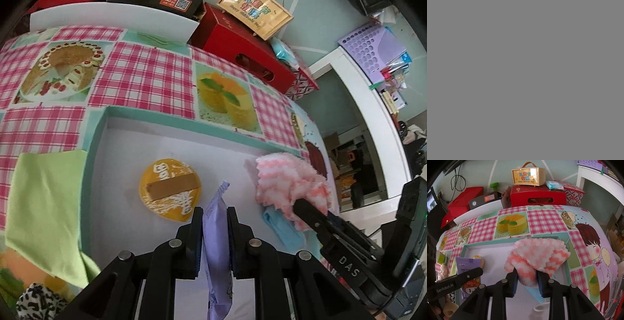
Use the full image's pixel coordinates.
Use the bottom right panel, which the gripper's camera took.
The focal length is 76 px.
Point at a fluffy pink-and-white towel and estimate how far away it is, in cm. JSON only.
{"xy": [535, 256], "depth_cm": 11.6}
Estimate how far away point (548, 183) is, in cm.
32.9
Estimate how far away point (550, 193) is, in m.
0.333
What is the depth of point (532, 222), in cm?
24.6
